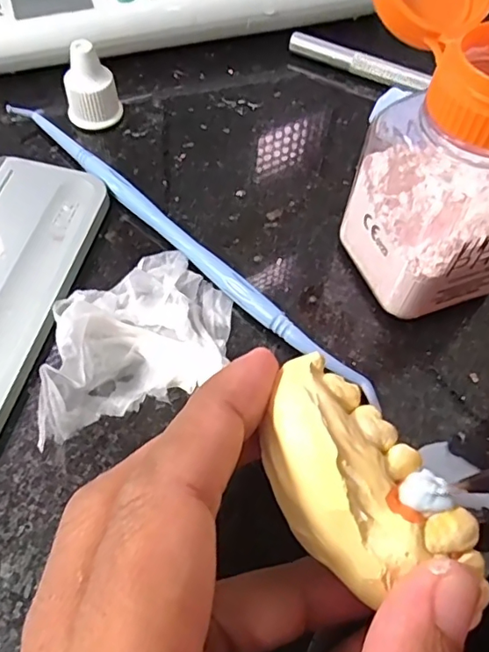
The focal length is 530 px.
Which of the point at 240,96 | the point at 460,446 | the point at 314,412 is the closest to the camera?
the point at 314,412

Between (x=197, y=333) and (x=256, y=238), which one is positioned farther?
(x=256, y=238)

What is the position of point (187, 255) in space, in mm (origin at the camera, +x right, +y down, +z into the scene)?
(-18, -22, 168)

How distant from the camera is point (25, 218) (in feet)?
0.554

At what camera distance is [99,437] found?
0.454 feet

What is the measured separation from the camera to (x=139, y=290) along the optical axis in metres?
0.157

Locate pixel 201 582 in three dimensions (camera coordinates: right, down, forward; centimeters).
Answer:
(-0.6, 3.6, 7.3)

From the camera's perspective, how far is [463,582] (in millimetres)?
91

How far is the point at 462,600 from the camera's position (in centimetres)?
9.0

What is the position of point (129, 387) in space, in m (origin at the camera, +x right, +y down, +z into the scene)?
(-0.032, 0.017, 0.145)

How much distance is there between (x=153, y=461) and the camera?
3.36 inches

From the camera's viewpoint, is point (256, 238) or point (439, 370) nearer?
point (439, 370)

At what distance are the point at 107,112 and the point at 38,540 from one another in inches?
5.93

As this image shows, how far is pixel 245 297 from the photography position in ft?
0.521

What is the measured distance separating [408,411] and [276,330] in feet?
0.141

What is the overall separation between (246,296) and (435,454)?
0.225 ft

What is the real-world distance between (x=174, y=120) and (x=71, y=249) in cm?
7.5

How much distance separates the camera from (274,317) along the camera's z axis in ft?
0.509

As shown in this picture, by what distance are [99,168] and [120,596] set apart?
0.148 m

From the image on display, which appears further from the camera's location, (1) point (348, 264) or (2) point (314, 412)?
(1) point (348, 264)

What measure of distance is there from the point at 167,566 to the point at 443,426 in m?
0.098

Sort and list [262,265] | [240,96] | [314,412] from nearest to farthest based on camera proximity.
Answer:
[314,412], [262,265], [240,96]

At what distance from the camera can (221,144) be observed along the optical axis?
0.202 m
